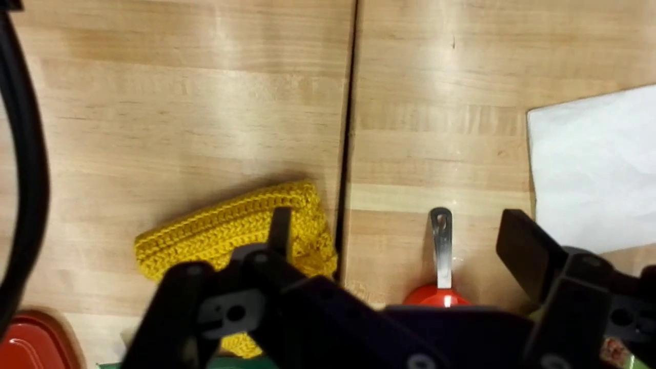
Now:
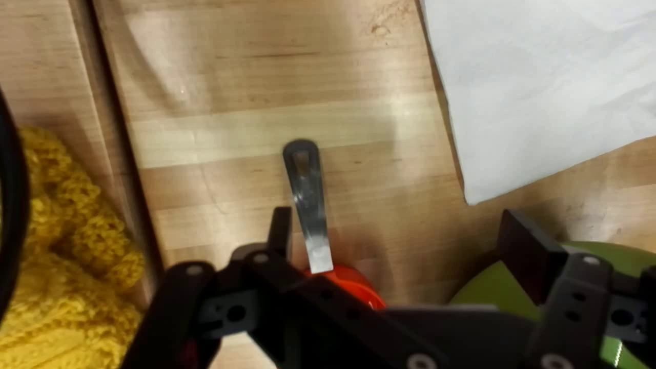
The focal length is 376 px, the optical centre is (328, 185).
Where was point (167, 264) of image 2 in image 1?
[346, 266]
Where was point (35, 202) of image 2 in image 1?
[314, 223]
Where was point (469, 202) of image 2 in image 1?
hidden
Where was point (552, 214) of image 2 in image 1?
hidden
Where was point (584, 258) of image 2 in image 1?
on the gripper
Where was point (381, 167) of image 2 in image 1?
[486, 231]
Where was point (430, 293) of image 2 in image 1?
hidden
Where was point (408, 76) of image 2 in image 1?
[514, 181]
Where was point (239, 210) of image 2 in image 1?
[395, 242]
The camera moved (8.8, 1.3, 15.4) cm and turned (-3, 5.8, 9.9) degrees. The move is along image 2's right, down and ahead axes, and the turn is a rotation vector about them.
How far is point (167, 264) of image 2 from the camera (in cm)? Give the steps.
In image 1: (346, 266)
Lens distortion: small
Corrected for the turn = (346, 266) rotated by (3, -5.8, -9.9) degrees = (320, 245)
Shift in x = 320 - 167 = 153 px
Pixels from centre = 320 - 328 = -8 px
Depth = (focal length * move right - pixels from centre * move ahead) / shift = (376 * 8.8 - (-8) * 15.4) / 153 = (3308.8 - (-123.2)) / 153 = 3432 / 153 = 22.4 cm
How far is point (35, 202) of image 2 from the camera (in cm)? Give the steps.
In image 1: (314, 223)
Lens distortion: small
Corrected for the turn = (314, 223) rotated by (3, -5.8, -9.9) degrees = (281, 209)
Shift in x = 281 - 35 = 246 px
Pixels from centre = 281 - 328 = -47 px
Depth = (focal length * move right - pixels from centre * move ahead) / shift = (376 * 8.8 - (-47) * 15.4) / 246 = (3308.8 - (-723.8)) / 246 = 4032.6 / 246 = 16.4 cm
